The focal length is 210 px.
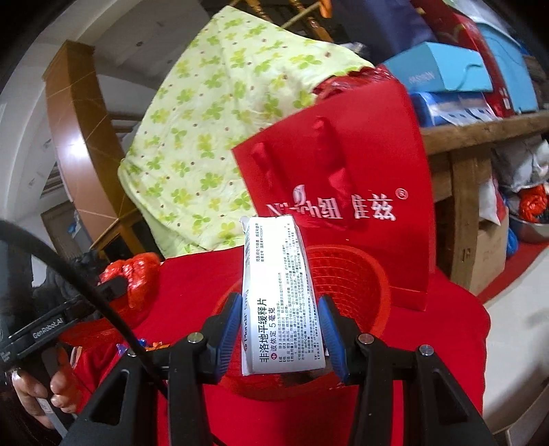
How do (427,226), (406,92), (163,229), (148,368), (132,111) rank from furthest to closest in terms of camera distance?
(132,111), (163,229), (427,226), (406,92), (148,368)

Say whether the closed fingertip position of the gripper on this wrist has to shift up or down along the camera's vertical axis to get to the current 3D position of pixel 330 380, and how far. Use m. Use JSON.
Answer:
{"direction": "down", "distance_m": 0.072}

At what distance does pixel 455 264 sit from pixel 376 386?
554 mm

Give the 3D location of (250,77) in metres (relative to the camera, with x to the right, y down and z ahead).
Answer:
(-0.104, -0.627, 0.622)

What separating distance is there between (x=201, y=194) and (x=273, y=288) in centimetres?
107.3

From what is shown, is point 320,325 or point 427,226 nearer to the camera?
point 320,325

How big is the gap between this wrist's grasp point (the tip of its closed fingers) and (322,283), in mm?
221

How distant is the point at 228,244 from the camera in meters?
0.976

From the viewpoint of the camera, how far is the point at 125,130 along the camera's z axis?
2.895 metres

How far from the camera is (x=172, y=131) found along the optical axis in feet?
3.169

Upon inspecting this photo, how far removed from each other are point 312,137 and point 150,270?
0.242 m

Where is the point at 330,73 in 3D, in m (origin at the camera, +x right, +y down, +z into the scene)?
(0.136, -0.433, 0.404)

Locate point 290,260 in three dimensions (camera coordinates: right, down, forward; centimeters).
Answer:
(0.8, 1.1, 13.0)

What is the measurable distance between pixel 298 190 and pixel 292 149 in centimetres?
7.3

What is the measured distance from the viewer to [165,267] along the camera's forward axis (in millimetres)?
834

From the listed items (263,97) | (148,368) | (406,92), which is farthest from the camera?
(263,97)

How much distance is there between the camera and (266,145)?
31.0 centimetres

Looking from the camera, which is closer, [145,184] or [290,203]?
[290,203]

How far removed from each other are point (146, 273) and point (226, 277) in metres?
0.527

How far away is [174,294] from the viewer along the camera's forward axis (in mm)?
750

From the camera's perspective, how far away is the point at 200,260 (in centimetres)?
85.3

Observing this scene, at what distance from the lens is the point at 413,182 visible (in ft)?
0.639

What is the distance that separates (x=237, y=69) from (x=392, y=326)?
102.5cm

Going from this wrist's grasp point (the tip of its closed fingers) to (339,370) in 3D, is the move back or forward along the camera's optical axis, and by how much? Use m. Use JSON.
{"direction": "back", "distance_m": 0.060}

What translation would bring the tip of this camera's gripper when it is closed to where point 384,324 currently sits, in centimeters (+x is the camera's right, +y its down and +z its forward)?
(9.2, 3.6, 2.9)

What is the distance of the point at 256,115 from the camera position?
0.706 m

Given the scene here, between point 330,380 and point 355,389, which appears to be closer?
point 330,380
